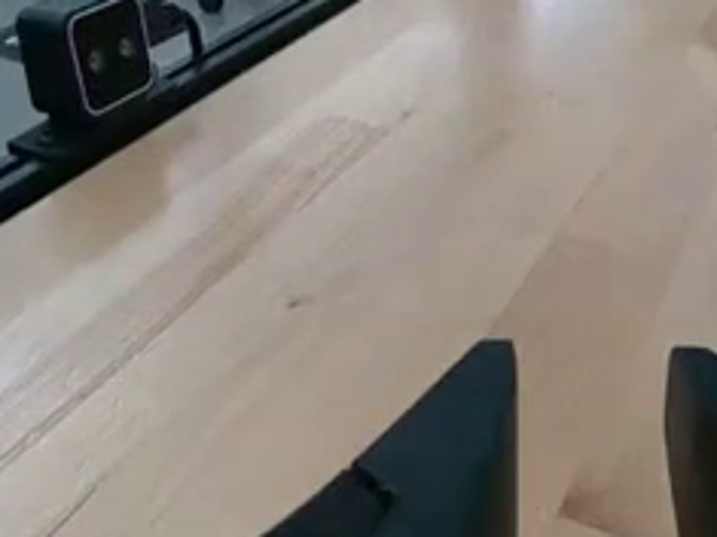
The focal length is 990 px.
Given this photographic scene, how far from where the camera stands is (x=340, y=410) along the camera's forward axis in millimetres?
301

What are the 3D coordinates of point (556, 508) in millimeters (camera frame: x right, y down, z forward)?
(54, 65, 267)

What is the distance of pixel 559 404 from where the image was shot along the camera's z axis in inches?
11.76

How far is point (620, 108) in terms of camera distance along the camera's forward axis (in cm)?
46.1

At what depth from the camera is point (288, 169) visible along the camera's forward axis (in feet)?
1.377

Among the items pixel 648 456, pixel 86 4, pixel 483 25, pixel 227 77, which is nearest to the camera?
pixel 648 456

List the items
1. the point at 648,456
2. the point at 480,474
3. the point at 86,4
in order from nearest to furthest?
the point at 480,474, the point at 648,456, the point at 86,4

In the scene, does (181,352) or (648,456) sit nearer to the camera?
(648,456)

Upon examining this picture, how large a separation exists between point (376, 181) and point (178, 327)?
0.112m

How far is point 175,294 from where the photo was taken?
1.150ft

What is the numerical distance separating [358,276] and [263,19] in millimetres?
240

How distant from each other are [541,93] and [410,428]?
1.352 ft

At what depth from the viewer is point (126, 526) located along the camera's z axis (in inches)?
10.61

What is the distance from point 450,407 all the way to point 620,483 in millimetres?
201

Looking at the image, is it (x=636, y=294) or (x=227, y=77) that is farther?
(x=227, y=77)

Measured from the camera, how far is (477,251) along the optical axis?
14.39 inches

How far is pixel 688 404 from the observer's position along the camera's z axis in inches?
3.60

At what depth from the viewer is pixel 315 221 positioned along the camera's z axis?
38.6 centimetres

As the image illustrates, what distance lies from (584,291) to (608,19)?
26.6cm

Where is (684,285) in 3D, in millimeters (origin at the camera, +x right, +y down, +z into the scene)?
(118, 6, 346)

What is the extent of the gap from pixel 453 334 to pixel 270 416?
0.219ft

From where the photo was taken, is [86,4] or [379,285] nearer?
[379,285]

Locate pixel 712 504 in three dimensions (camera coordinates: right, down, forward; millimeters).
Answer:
(31, 21, 85)
